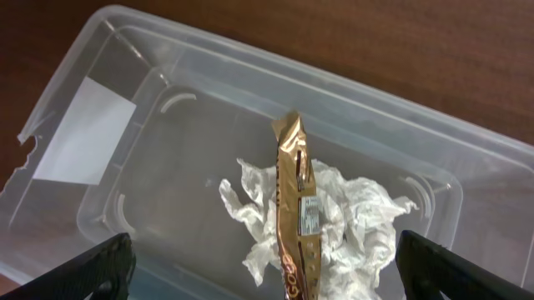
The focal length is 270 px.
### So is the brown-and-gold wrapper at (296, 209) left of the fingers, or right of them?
Right

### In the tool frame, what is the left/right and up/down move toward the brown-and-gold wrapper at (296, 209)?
Right 2.3cm, down 6.1cm

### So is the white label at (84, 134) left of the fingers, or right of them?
Left

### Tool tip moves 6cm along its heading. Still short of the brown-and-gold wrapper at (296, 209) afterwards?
Yep

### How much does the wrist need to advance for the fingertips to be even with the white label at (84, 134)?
12.8cm

